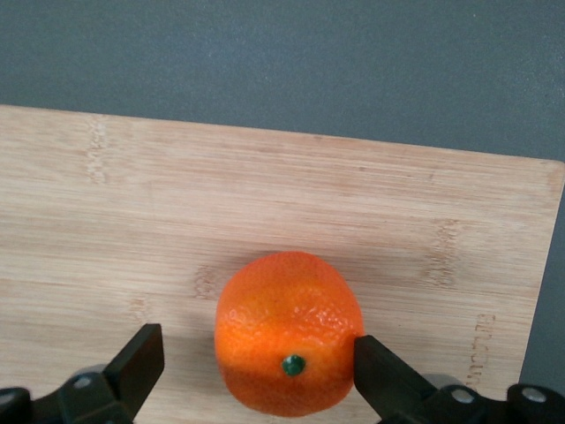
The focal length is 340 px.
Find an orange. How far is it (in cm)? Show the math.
Pixel: (289, 321)
Edge pixels: (214, 334), (363, 334)
Size in pixels = 363 - 214 = 149 px
Real size ≈ 6.2 cm
Depth = focal length · real size / size in pixels = 340 · 6.2 / 149 = 14.1 cm
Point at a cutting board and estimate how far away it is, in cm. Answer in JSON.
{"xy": [132, 215], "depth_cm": 17.7}
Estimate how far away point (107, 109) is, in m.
0.179
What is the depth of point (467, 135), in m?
0.179
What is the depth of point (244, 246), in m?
0.178
